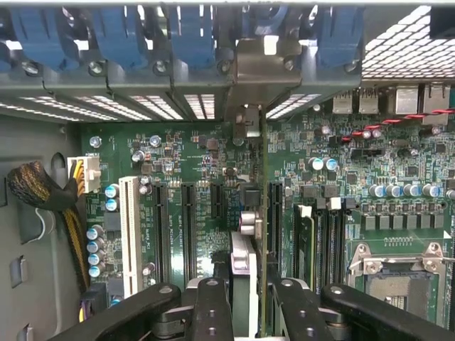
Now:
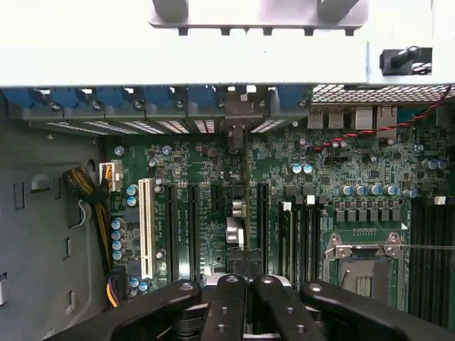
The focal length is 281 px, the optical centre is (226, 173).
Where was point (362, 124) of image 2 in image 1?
[405, 108]
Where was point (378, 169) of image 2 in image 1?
[417, 165]
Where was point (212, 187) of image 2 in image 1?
[212, 188]
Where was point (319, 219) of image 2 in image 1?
[344, 226]
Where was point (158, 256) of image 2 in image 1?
[144, 272]
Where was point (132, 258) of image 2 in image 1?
[114, 274]
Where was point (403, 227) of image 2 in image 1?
[446, 236]
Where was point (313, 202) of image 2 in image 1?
[338, 207]
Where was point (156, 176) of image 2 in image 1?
[142, 173]
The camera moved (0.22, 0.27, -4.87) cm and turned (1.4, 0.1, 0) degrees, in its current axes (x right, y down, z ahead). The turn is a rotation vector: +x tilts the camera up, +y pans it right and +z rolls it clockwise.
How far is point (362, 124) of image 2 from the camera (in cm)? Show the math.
Same point in image 1: (405, 108)
Lens distortion: small
Without the rotation = (405, 108) rotated by (-1.4, -0.1, 0) degrees = (403, 115)
Disparity in x = 403 - 362 = 41 px
Pixels from centre = 403 - 226 = 177 px
Depth = (focal length × move right - pixels from centre × move ahead) / disparity = (281 × 0.22 - 177 × (-4.87)) / 41 = (61.82 - (-861.99)) / 41 = 923.81 / 41 = 22.5 cm
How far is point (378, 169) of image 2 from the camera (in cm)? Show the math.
Same point in image 1: (417, 165)
Lens distortion: small
Without the rotation = (417, 165) rotated by (-1.4, -0.1, 0) degrees = (416, 172)
Disparity in x = 416 - 378 = 38 px
Pixels from centre = 416 - 226 = 190 px
Depth = (focal length × move right - pixels from centre × move ahead) / disparity = (281 × 0.22 - 190 × (-4.87)) / 38 = (61.82 - (-925.3)) / 38 = 987.12 / 38 = 26.0 cm
